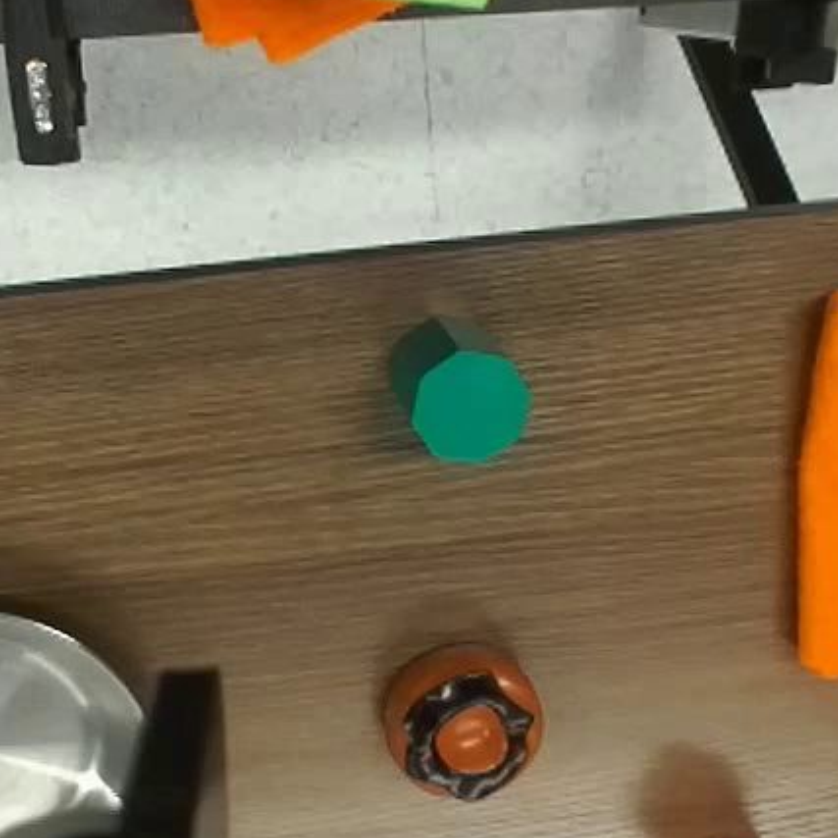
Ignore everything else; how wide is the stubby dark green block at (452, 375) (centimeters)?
3.8 cm.
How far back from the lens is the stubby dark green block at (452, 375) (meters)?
0.470 m.
